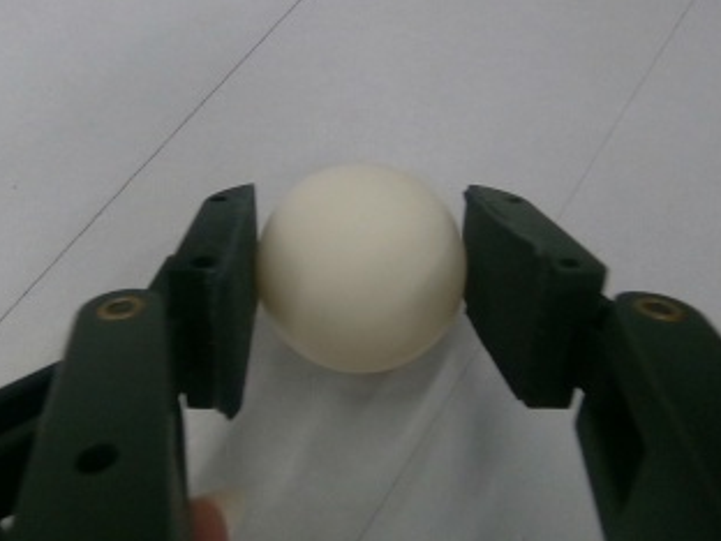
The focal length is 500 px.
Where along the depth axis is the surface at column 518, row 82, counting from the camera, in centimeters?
About 14.1 centimeters from the camera.
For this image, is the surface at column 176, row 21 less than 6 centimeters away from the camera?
no
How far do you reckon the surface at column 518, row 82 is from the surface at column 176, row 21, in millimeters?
About 96 millimeters apart.
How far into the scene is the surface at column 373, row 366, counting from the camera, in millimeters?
Estimated at 95 millimeters.
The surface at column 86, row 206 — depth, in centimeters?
11.6 centimeters, roughly.
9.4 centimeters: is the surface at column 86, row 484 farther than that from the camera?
no
